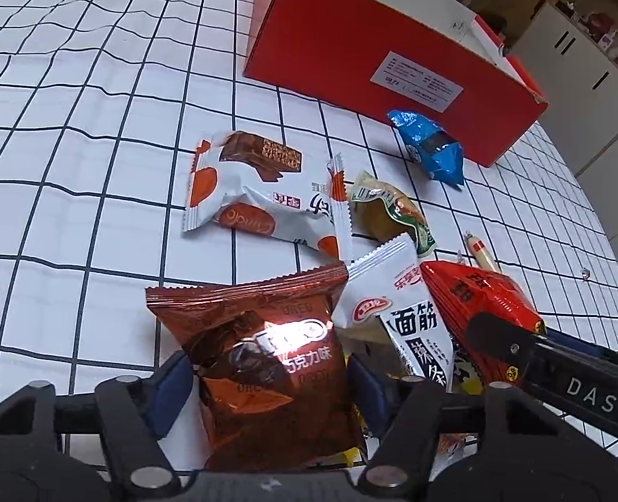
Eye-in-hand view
- Say which is nearer to the lens: the point at [458, 371] or the point at [608, 227].
= point at [458, 371]
- Estimate the distance from the camera to the point at [499, 111]. [cm] Number only.
= 33.0
- I need the actual distance from the point at [247, 445] to the point at [499, 111], not the on-screen one. [cm] Number only.
= 34.7
- For the log: distance between the point at [608, 227] and the point at [372, 59]? [cm] Number only.
= 197.9
- distance camera the point at [372, 59]
[cm] Number only.
= 29.0
- Distance of the point at [127, 455] from the lens? [cm] Number only.
= 6.1
